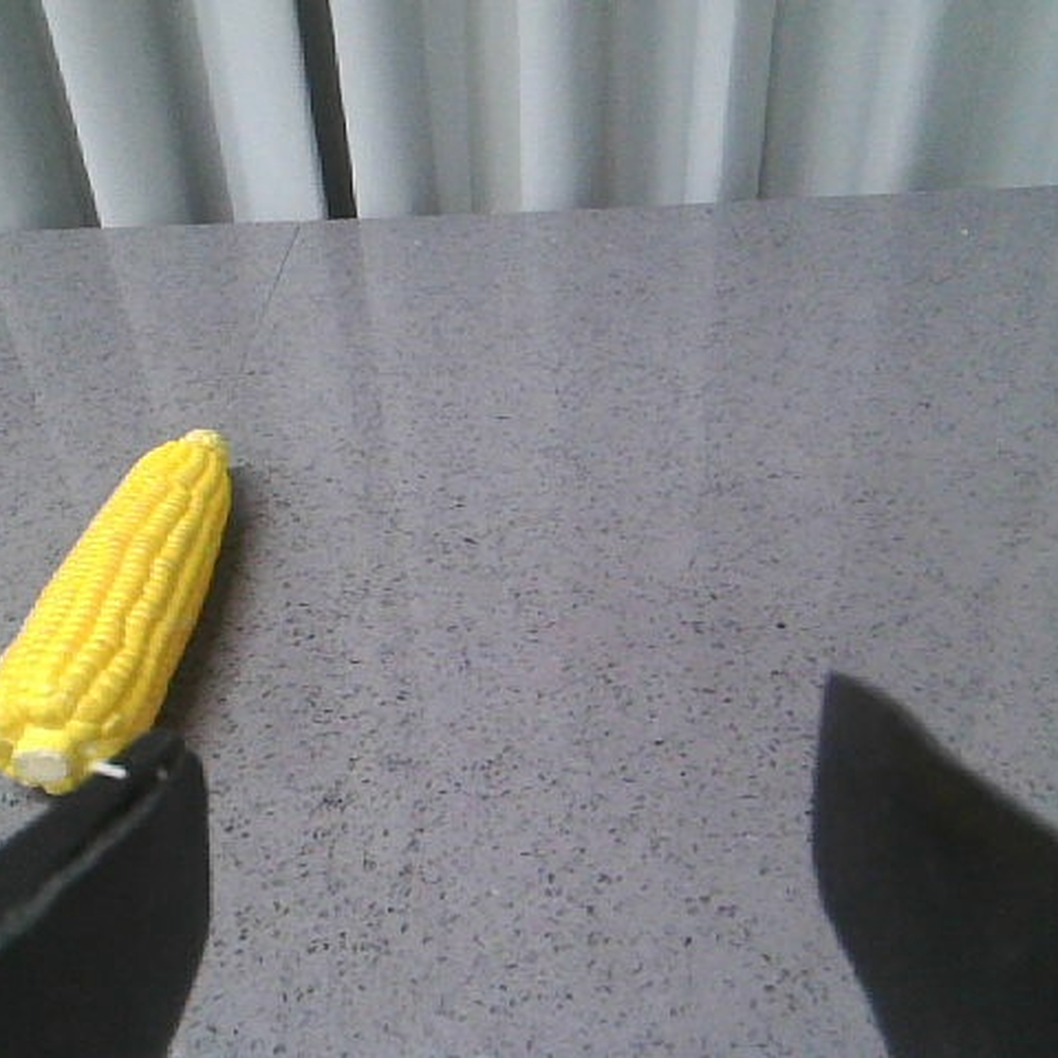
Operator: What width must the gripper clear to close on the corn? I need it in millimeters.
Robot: I'd say 48 mm.
